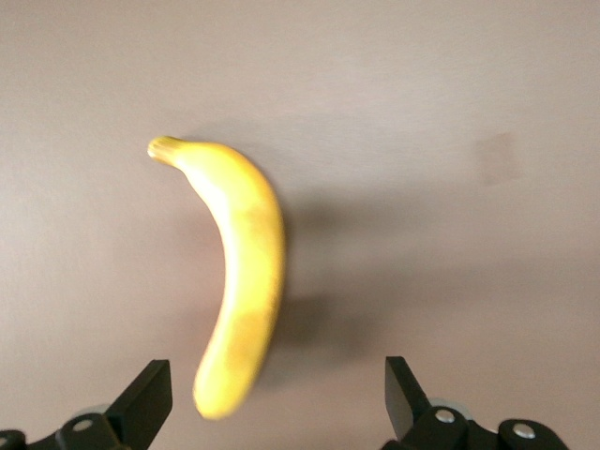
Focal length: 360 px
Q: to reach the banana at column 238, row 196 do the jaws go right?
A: nope
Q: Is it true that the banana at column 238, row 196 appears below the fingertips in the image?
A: Nope.
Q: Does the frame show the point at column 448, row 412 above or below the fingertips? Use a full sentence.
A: The point at column 448, row 412 appears below the fingertips in the frame.
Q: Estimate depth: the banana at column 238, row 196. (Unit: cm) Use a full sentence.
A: Seen from the camera, the banana at column 238, row 196 lies at a depth of 21.2 centimetres.
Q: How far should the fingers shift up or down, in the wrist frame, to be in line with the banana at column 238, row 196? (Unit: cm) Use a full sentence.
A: In the tool frame, the up-or-down offset from the tool line to the banana at column 238, row 196 is 7.7 centimetres up.
